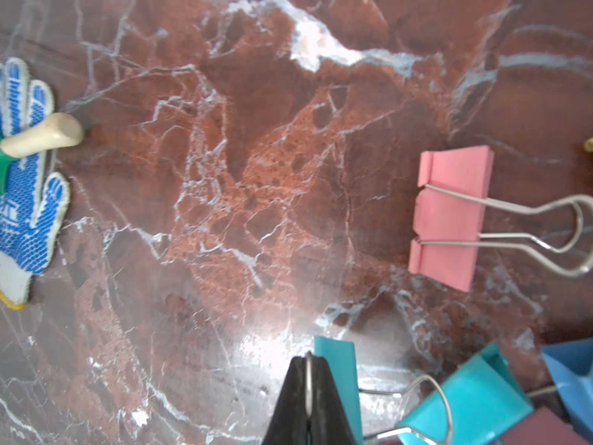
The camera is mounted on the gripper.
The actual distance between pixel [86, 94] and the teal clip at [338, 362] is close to 256 mm.
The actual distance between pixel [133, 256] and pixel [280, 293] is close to 129 mm.
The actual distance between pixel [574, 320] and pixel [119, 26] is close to 302 mm.
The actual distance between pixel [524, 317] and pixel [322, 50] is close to 147 mm.
